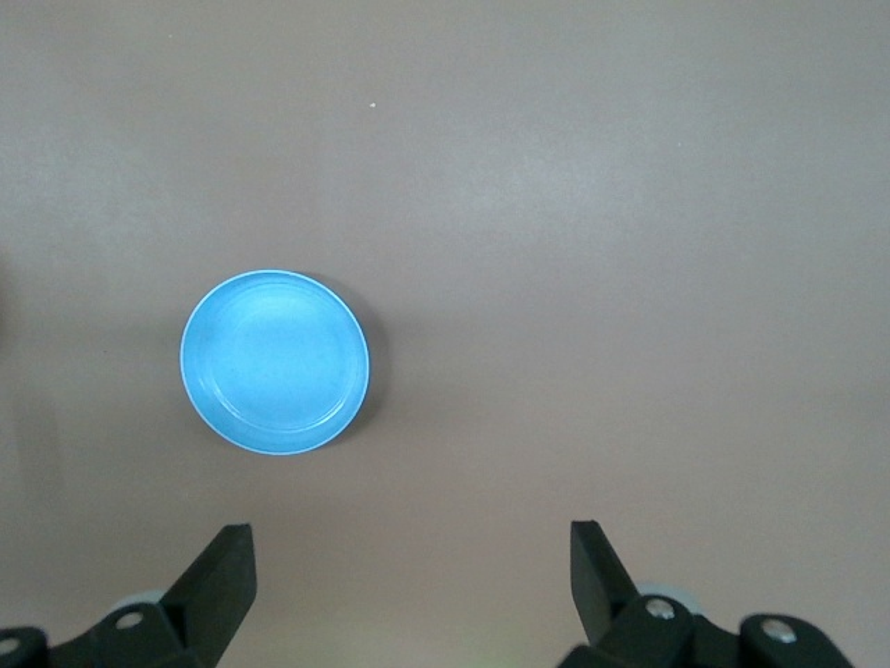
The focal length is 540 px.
remaining stroke from the gripper tips to the light-blue plate near (273, 355) (mm): 411
L/R offset from the fingertips to the light-blue plate near (273, 355) (mm): left: 171
